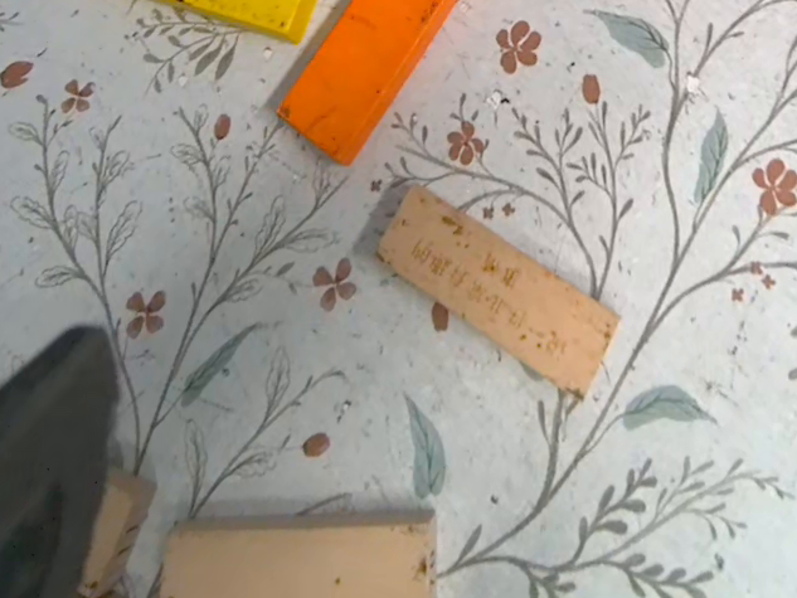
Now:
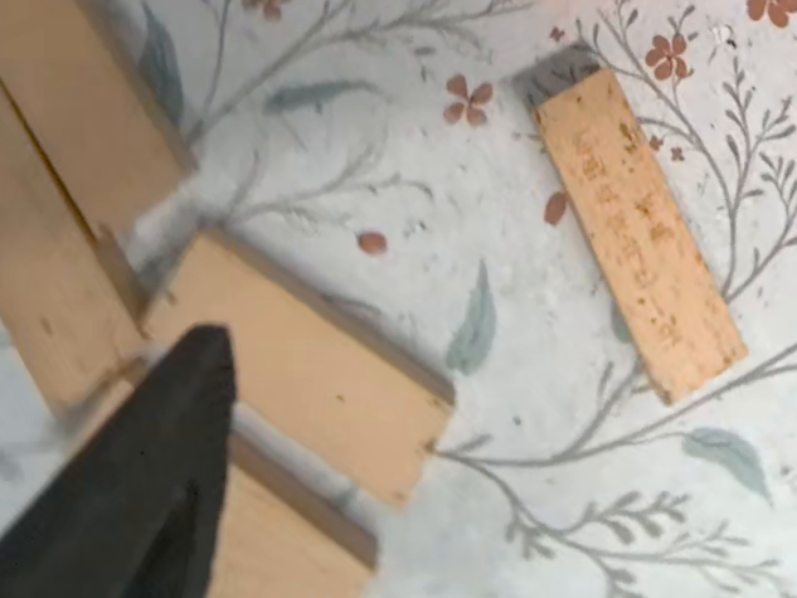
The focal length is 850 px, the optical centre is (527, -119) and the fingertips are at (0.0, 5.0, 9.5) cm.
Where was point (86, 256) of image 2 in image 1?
out of view
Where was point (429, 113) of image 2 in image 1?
[311, 313]
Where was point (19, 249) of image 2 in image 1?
out of view
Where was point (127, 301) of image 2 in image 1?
out of view
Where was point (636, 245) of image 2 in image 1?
[498, 298]
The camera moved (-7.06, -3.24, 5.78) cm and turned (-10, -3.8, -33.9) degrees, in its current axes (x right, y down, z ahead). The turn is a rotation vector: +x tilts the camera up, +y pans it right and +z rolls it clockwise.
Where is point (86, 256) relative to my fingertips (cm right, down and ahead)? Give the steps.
Same point in image 1: out of view, so can't triangulate
Estimated depth ≈ 20.7 cm
Right of the camera ≈ -10.8 cm
Down from the camera ≈ 8.6 cm
From the fingertips = (right, down, depth) - fingertips = (-10.8, 8.6, 20.7) - (0.0, 5.0, 9.5) = (-10.8, 3.6, 11.2) cm
Is that point where the fingertips would close? no
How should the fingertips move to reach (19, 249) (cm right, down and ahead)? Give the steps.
Same point in image 1: out of view, so can't triangulate
Estimated depth ≈ 20.6 cm
Right of the camera ≈ -12.3 cm
Down from the camera ≈ 8.4 cm
From the fingertips = (right, down, depth) - fingertips = (-12.3, 8.4, 20.6) - (0.0, 5.0, 9.5) = (-12.3, 3.4, 11.1) cm
Is that point where the fingertips would close? no
